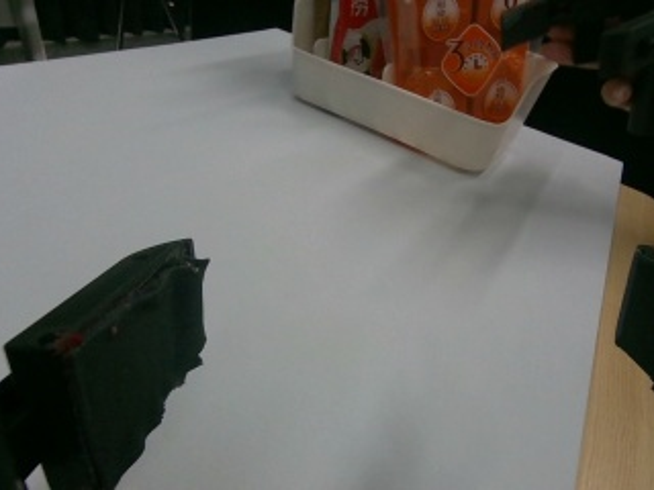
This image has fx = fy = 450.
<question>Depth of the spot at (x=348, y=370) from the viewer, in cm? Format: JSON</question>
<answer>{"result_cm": 20.6}</answer>
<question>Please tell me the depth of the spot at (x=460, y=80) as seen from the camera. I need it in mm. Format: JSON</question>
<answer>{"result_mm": 365}</answer>
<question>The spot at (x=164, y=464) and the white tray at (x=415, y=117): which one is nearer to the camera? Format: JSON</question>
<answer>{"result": "spot at (x=164, y=464)"}</answer>
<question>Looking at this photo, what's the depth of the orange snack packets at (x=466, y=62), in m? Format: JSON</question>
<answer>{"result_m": 0.358}</answer>
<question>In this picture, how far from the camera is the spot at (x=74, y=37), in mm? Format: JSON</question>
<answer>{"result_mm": 2171}</answer>
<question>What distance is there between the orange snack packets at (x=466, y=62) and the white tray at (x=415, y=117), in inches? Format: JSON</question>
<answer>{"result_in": 2.4}</answer>
